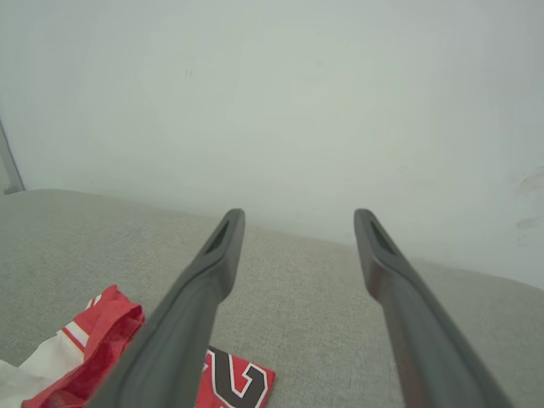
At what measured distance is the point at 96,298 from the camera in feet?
1.092

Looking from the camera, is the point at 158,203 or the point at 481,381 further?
the point at 158,203

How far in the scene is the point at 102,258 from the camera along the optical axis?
41.6 cm

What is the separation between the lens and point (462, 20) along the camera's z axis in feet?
1.417

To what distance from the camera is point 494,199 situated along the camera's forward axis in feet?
1.699

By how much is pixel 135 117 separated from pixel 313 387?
2.453 feet

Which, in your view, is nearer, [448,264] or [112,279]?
[112,279]

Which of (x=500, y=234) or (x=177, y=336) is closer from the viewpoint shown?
(x=177, y=336)

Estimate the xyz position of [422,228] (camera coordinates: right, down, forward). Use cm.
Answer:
(33.8, 5.4, 59.4)

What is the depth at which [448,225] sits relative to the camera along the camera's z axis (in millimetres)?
571

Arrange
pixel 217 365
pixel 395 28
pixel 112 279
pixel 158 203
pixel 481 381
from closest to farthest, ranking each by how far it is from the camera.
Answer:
pixel 481 381 < pixel 217 365 < pixel 112 279 < pixel 395 28 < pixel 158 203

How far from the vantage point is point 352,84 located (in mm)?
536

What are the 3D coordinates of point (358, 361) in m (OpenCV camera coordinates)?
(0.087, 0.158, 0.271)

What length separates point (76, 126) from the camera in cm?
83.9

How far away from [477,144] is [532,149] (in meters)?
0.096

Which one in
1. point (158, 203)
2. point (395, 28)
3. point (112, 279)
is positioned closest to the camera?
point (112, 279)

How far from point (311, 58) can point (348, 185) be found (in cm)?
27.8

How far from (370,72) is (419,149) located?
0.593ft

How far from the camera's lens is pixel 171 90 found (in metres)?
0.683

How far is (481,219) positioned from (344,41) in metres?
0.459

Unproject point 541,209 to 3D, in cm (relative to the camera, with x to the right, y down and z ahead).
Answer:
(53.6, 1.2, 49.1)

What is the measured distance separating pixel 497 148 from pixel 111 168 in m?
0.971

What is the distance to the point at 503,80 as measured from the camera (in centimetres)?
44.0
